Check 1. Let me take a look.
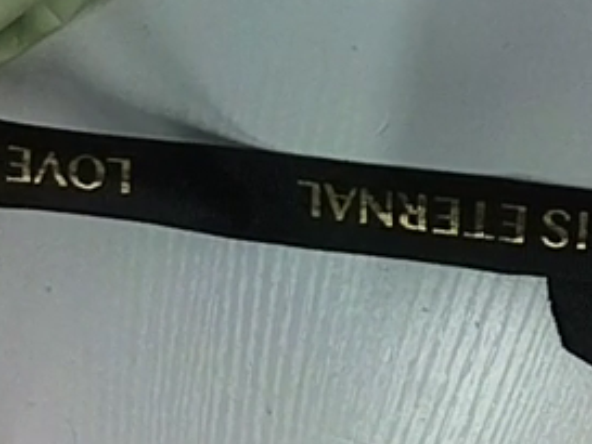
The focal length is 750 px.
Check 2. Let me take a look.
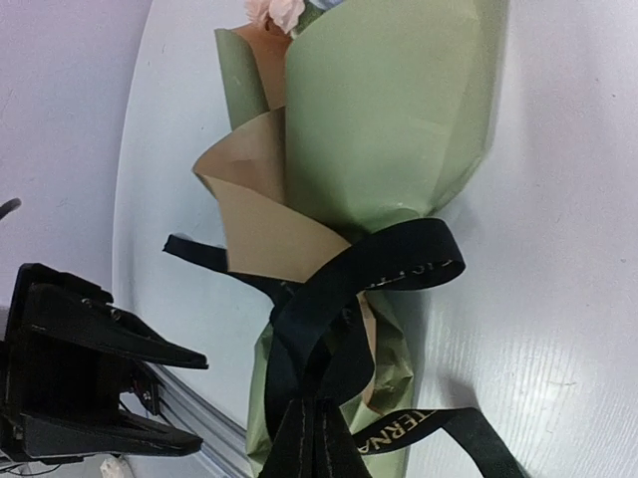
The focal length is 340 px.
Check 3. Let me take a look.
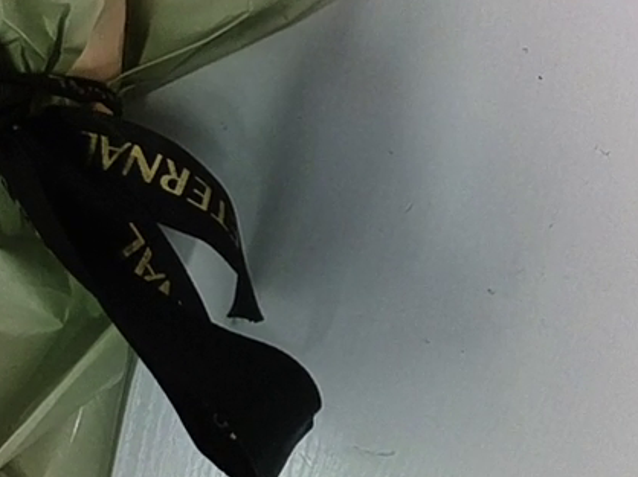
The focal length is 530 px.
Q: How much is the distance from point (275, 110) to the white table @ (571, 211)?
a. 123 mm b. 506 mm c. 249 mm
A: a. 123 mm
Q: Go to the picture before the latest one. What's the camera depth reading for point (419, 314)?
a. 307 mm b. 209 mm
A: b. 209 mm
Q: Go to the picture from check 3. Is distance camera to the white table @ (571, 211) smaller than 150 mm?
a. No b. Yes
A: a. No
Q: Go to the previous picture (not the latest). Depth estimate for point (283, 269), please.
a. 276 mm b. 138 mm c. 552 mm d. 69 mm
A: b. 138 mm
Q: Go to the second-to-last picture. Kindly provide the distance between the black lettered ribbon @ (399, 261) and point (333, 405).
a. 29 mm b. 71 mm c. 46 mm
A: b. 71 mm
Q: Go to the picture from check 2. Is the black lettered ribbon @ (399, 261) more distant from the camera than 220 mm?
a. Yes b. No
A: b. No
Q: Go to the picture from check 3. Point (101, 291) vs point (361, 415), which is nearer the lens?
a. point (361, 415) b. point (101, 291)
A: b. point (101, 291)
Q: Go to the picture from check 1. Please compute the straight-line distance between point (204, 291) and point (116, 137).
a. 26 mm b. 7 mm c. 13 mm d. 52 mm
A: d. 52 mm
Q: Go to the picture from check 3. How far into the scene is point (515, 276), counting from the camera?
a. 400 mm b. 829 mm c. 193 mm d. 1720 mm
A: c. 193 mm
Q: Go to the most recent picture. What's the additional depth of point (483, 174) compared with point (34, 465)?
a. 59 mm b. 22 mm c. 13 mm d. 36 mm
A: d. 36 mm
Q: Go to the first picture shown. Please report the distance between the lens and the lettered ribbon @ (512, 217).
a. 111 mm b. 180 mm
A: b. 180 mm
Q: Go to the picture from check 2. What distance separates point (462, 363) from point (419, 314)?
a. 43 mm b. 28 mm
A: a. 43 mm
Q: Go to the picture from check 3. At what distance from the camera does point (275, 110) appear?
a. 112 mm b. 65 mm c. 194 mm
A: c. 194 mm
